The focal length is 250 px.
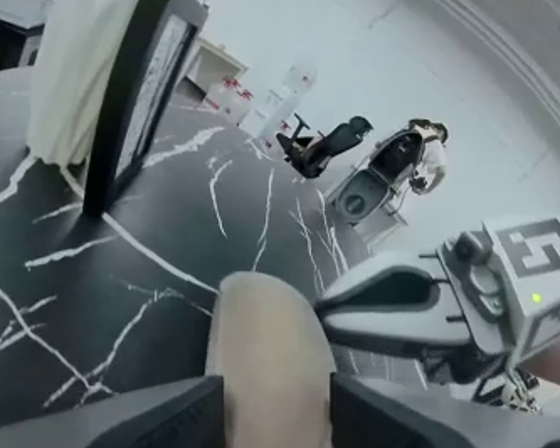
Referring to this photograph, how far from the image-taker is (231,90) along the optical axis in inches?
109.91

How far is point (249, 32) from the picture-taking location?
121.32 inches

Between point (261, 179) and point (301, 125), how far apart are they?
241.4 centimetres

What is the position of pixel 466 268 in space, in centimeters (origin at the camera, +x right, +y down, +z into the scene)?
(13.7, 3.0, 16.1)

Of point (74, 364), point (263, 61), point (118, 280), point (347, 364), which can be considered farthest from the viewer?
point (263, 61)

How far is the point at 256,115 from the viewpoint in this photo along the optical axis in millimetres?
3059

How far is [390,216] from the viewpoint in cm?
257.9

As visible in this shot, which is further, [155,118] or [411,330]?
[155,118]

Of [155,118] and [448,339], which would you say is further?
[155,118]

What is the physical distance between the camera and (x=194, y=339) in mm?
147

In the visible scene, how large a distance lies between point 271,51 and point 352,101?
1.26 meters

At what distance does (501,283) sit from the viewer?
139mm

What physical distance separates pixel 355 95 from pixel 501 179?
1937 millimetres

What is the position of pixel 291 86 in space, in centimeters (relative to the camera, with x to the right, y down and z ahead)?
(15.0, -168.8, 296.5)

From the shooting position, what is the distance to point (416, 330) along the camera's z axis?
143 millimetres

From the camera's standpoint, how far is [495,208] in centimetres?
243.5

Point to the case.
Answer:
[264, 332]

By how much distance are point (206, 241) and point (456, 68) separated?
11.449ft
